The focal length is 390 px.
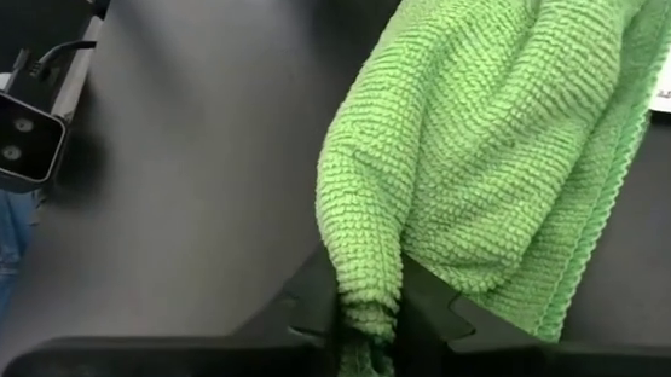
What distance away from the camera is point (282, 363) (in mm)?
35

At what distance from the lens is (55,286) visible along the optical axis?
19.4 centimetres

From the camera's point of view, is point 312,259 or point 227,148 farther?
point 227,148

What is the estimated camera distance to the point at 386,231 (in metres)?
0.09

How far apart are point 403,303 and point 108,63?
26.0 centimetres

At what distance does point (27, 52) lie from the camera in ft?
0.78

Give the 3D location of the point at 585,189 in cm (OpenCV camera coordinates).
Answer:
(6.6, 0.0, 10.6)

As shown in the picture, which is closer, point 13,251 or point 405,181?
point 405,181

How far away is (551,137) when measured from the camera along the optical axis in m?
0.10

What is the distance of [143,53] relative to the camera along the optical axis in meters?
0.24

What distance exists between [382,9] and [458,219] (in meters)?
0.10

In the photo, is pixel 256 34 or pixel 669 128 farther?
pixel 256 34

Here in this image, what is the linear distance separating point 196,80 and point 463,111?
148mm

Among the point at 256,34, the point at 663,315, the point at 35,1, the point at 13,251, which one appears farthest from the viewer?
the point at 35,1

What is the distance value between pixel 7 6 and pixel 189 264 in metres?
2.61

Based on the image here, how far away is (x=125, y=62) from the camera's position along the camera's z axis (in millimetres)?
242

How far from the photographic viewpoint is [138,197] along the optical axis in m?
0.19

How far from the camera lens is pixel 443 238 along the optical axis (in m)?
0.10

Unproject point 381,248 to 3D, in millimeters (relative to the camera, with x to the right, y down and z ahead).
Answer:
(10, 13, 87)

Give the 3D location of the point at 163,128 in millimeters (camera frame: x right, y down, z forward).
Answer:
(-89, -31, 199)

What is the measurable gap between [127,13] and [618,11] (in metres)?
0.28

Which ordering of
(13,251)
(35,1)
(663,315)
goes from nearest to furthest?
1. (663,315)
2. (13,251)
3. (35,1)

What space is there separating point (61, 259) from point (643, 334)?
0.24 meters
